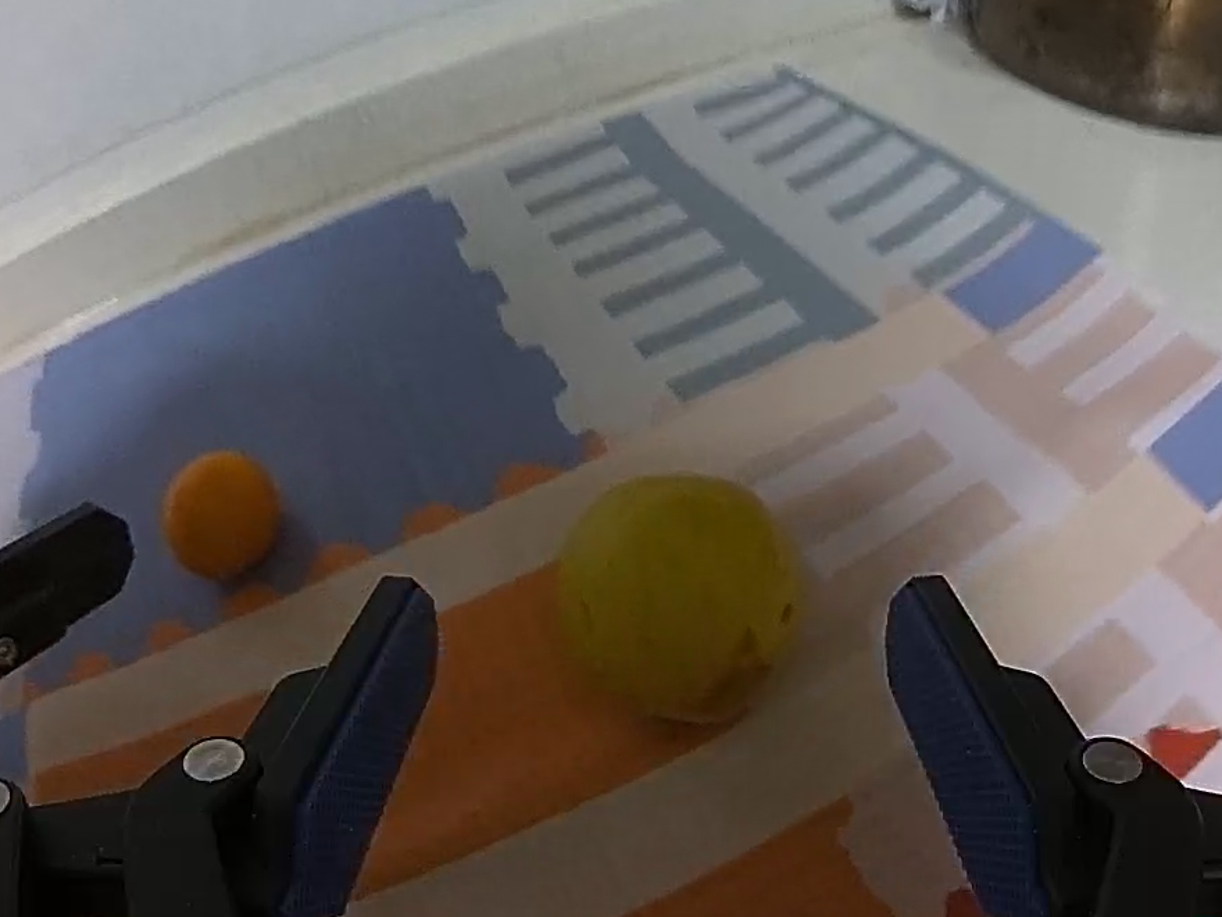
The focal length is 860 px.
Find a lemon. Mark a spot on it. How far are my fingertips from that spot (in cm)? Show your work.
Where the fingertips would meet: at (669, 595), depth ≈ 12.9 cm
Lemon: at (681, 599), depth ≈ 14.7 cm
Forward = object depth − fingertip depth = 14.7 − 12.9 = 1.8 cm
Right of the fingertips ≈ 0.2 cm
Down from the fingertips ≈ 0.6 cm
Straight-line distance = √(forward² + right² + down²) = √(1.8² + 0.2² + 0.6²) = 1.9 cm
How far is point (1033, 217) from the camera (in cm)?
27.3
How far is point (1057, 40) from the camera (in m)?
0.34
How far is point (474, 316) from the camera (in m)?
0.28
